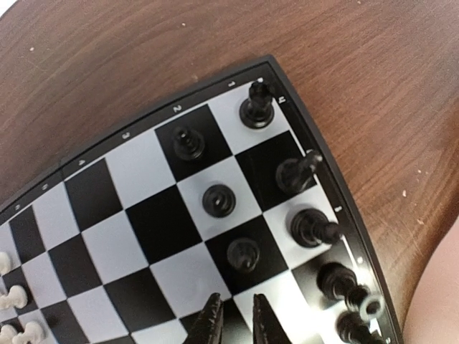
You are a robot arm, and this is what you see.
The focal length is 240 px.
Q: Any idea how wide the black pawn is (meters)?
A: 0.015 meters
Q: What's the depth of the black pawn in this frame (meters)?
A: 0.109 meters
